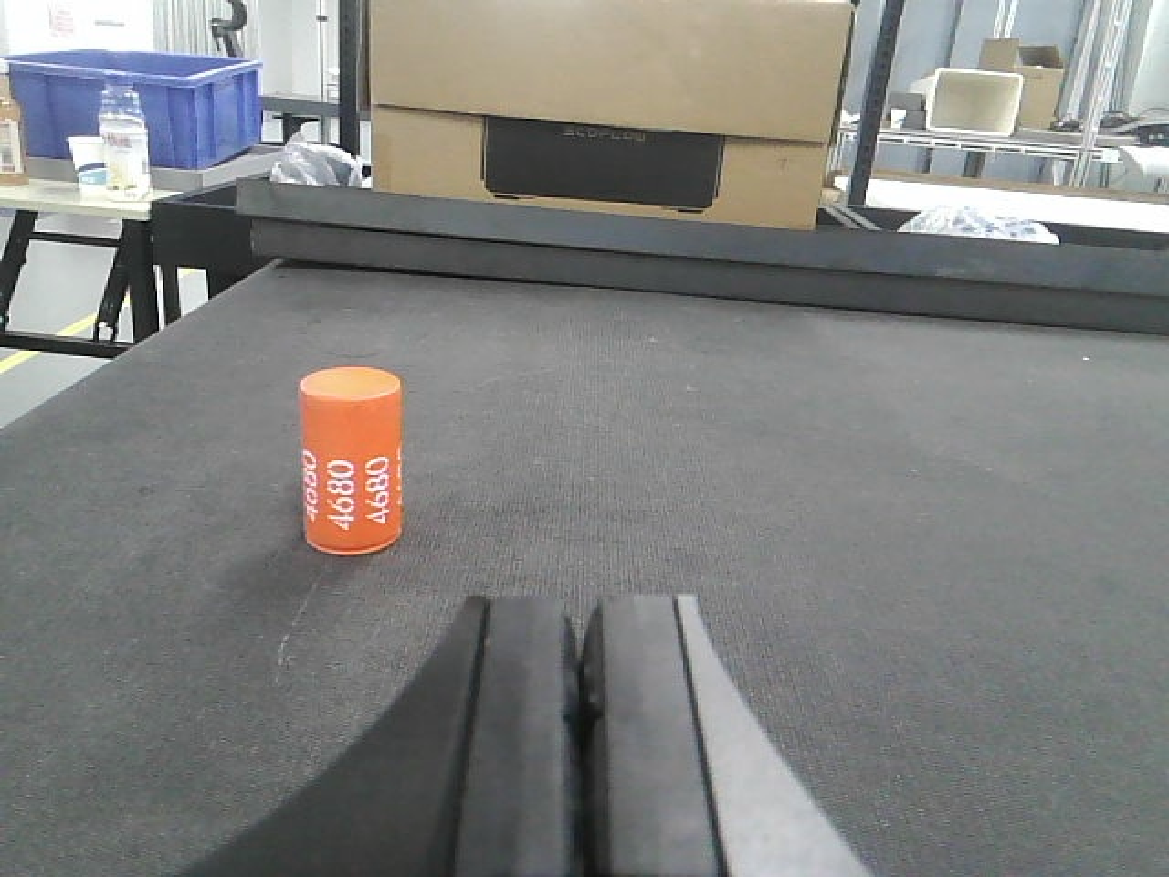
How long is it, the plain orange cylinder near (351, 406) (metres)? 0.086m.
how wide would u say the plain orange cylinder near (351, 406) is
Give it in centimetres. 4.4cm.
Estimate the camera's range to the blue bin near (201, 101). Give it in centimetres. 149.9cm.
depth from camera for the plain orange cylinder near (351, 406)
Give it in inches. 15.5in.
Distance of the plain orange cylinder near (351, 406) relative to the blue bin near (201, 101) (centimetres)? 131.4cm.
